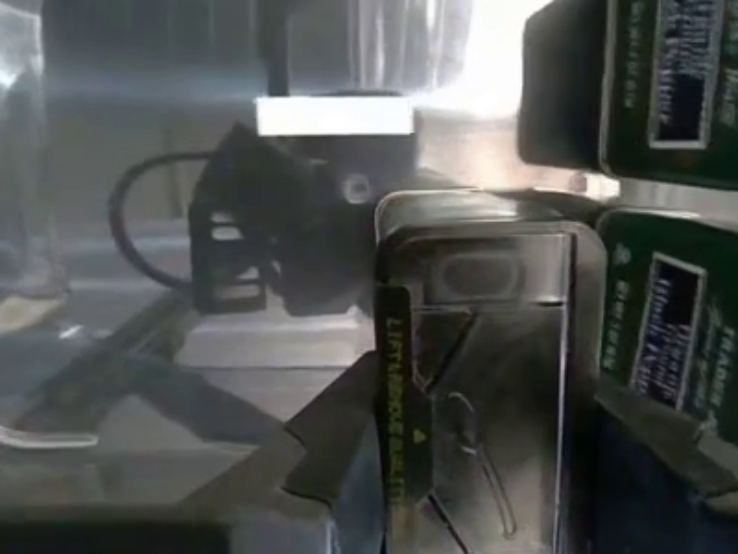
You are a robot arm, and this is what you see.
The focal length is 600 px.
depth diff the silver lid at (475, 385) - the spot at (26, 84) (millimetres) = -70
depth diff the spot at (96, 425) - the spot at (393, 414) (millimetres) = 87
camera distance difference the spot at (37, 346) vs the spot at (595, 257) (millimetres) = 87
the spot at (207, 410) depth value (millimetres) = 169
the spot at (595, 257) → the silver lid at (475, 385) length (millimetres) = 24
